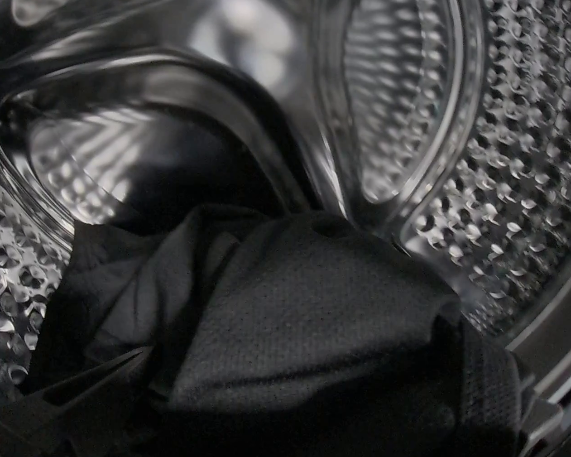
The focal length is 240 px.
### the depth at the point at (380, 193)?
26 cm

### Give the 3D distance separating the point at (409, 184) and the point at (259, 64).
21 cm

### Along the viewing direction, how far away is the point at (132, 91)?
14 cm

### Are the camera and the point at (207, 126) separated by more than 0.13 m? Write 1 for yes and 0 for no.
1

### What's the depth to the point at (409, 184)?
26 cm

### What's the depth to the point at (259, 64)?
15 cm

